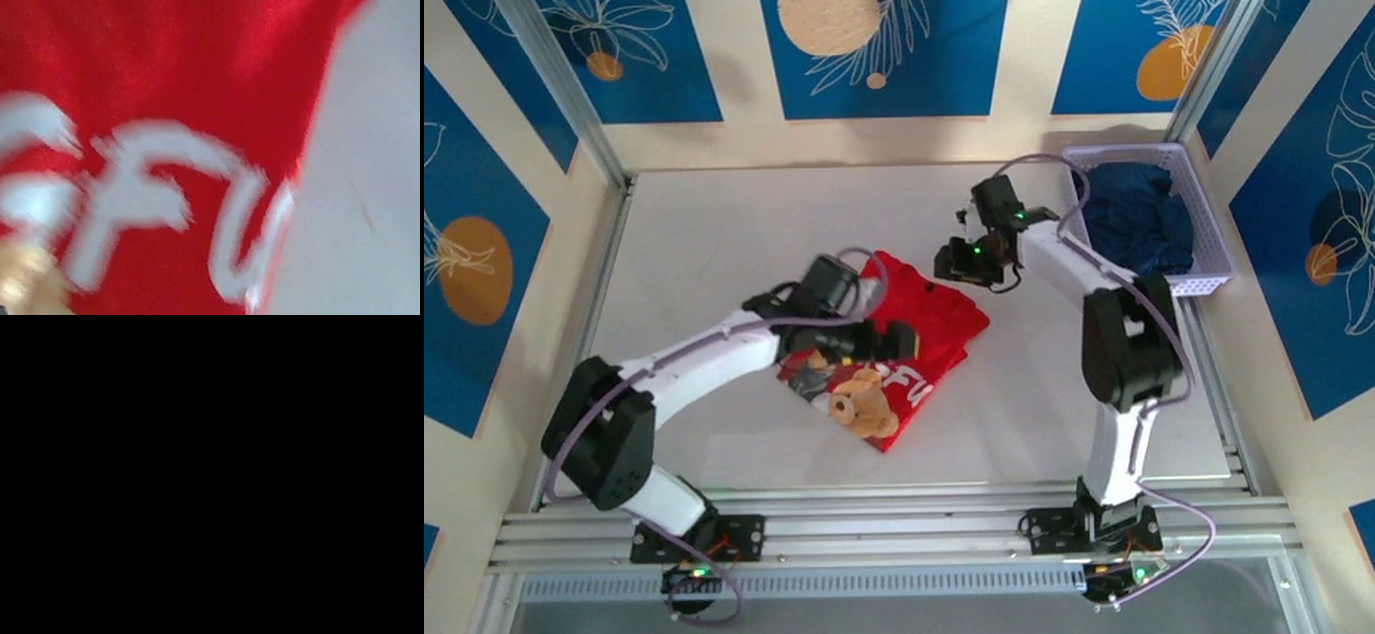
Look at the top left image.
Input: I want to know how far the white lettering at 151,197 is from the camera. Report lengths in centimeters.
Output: 20.2 cm
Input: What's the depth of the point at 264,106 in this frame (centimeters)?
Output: 21.7 cm
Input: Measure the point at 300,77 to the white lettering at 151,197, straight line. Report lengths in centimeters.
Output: 7.6 cm
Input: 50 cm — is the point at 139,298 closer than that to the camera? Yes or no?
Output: yes
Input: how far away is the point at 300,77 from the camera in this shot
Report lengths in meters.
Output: 0.223 m
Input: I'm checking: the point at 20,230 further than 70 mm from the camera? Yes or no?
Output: yes
